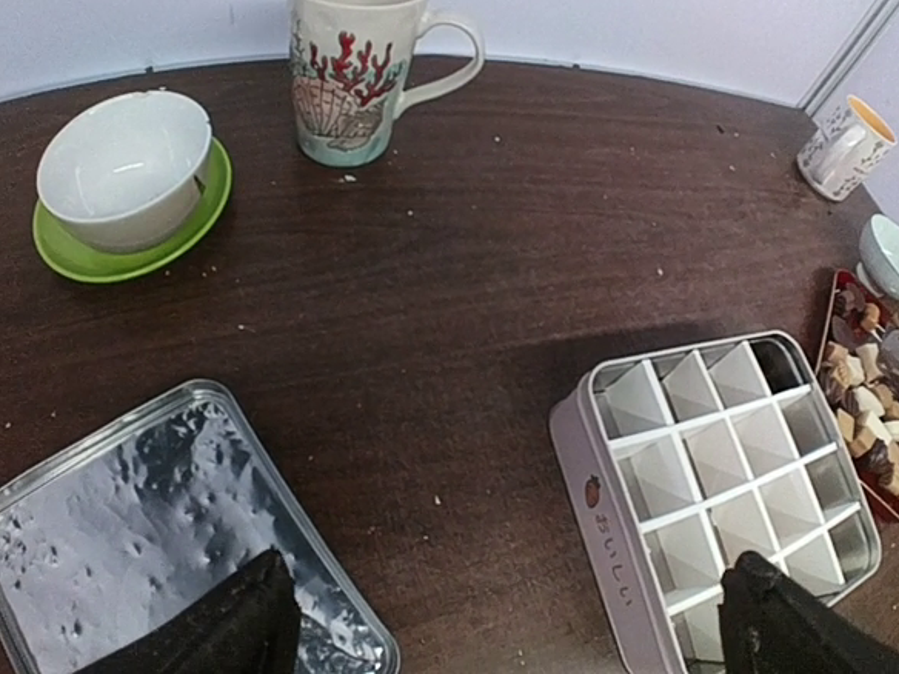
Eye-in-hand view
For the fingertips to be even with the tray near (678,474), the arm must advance 14.3 cm.
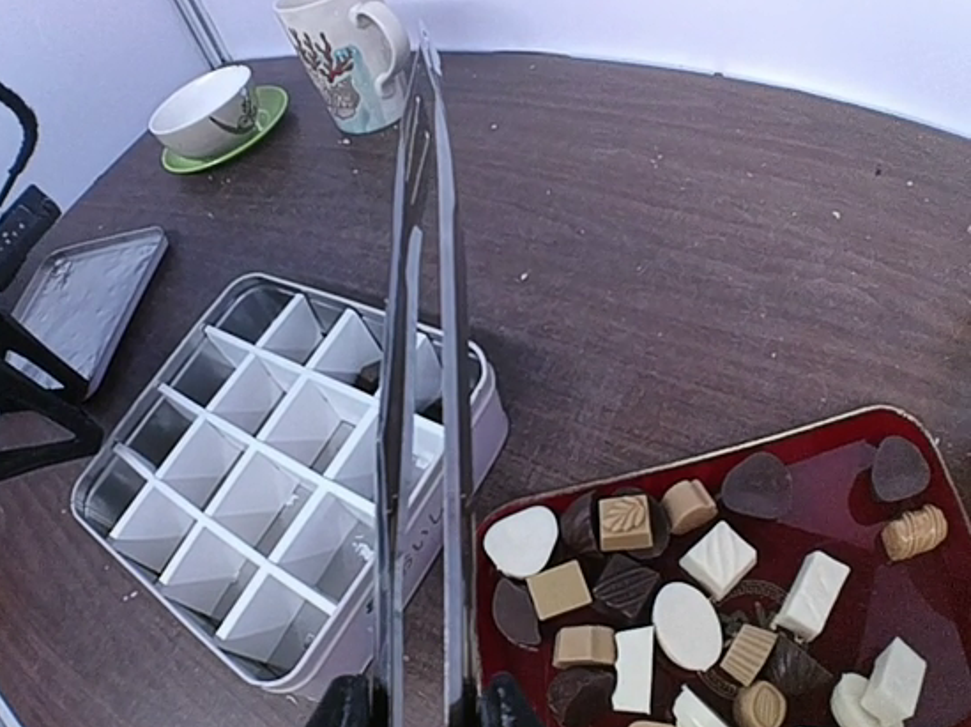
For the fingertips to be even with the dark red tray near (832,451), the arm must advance 14.8 cm.
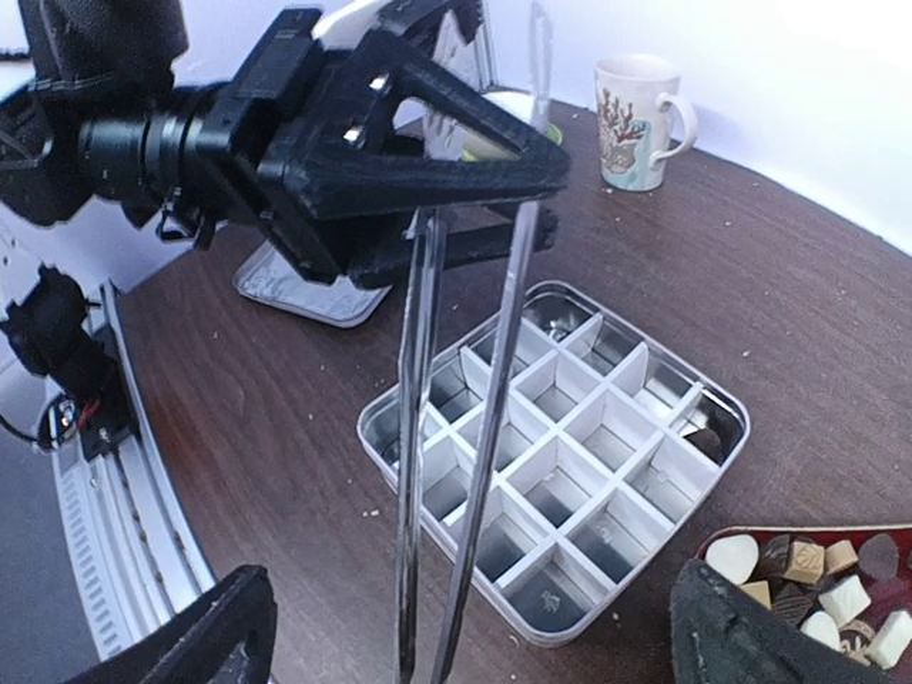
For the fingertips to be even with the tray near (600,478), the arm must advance 14.2 cm.
